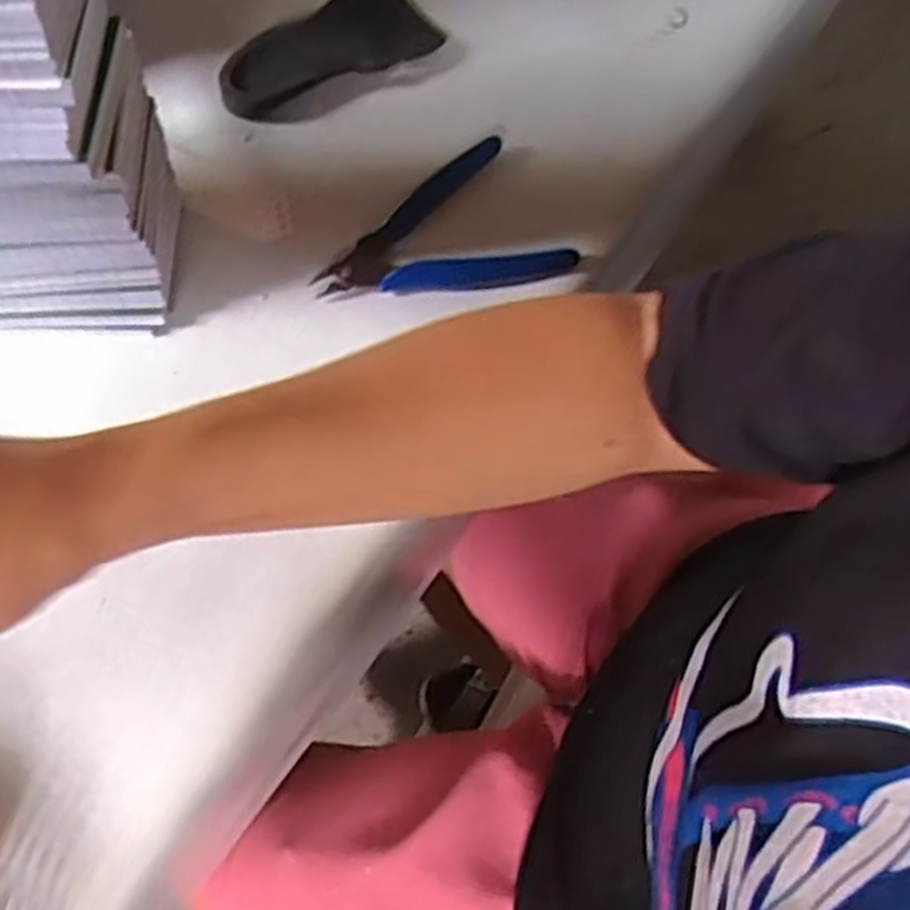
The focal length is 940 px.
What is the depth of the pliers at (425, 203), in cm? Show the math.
Opposite edges: (314, 280), (500, 152)
Real size across the view ≈ 10.9 cm
Size in pixels = √((500 - 314)² + (280 - 152)²) = 226 px
Distance = focal length × real size / size in pixels = 940 × 10.9 / 226 = 45.3 cm
